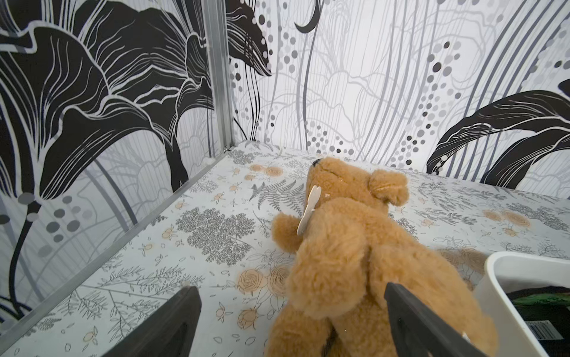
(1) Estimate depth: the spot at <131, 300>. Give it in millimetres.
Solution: 207 millimetres
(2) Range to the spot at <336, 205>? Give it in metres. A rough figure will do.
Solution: 0.19 metres
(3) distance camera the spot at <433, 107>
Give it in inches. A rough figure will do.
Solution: 17 inches
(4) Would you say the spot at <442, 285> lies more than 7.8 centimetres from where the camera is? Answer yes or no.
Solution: yes
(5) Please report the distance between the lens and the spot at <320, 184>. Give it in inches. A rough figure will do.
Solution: 9 inches
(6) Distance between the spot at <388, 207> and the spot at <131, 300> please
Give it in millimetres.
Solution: 302 millimetres
